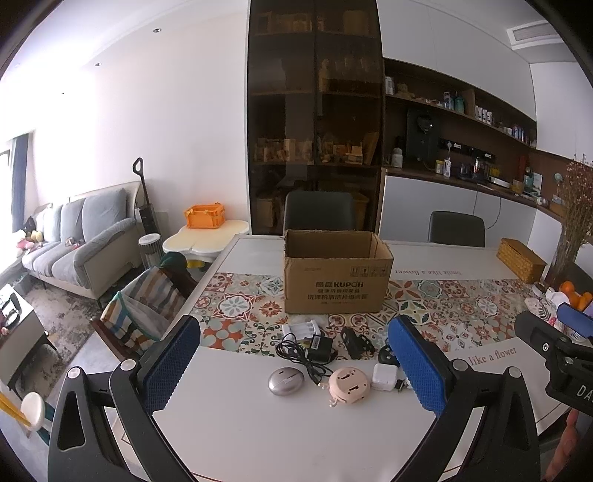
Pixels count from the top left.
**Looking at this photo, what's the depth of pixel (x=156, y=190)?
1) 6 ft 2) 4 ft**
1

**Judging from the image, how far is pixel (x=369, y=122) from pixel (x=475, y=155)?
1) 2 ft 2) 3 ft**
2

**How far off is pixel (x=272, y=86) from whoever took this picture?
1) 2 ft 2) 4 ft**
2

